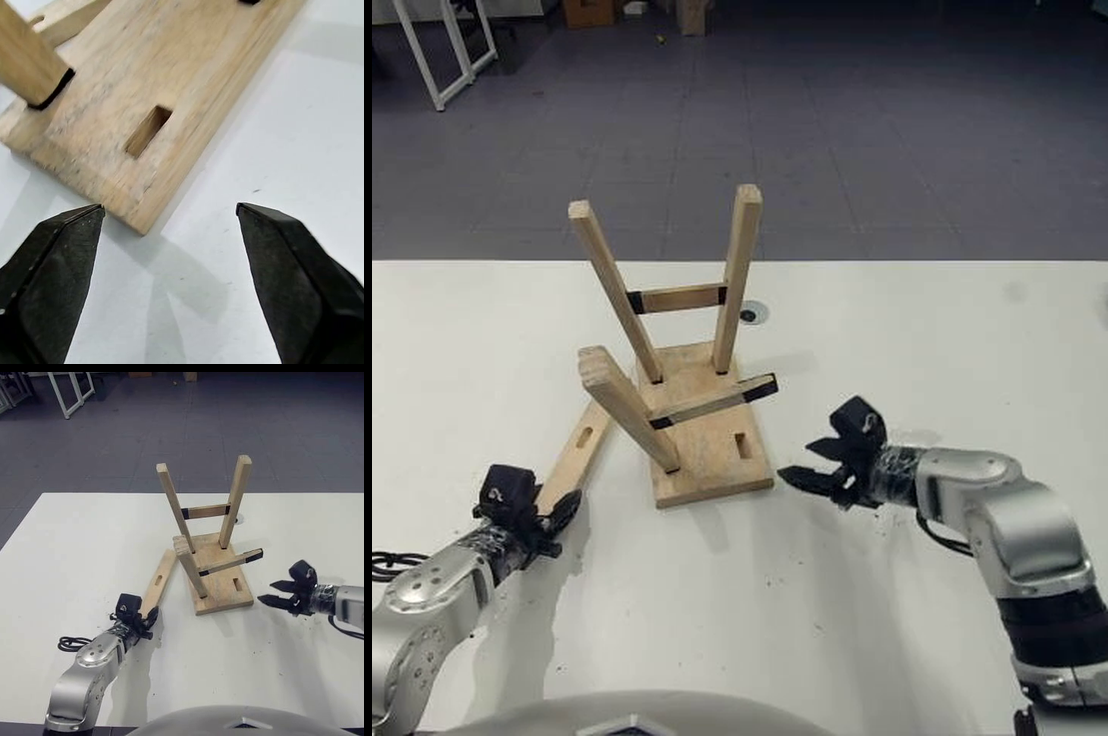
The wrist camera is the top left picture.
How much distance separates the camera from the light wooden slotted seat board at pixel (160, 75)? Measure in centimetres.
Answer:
14 centimetres.
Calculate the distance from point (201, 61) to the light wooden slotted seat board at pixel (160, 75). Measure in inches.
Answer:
The distance is about 1 inch.
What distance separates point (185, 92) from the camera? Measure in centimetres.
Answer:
Somewhere near 14 centimetres.
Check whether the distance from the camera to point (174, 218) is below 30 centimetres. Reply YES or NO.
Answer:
YES
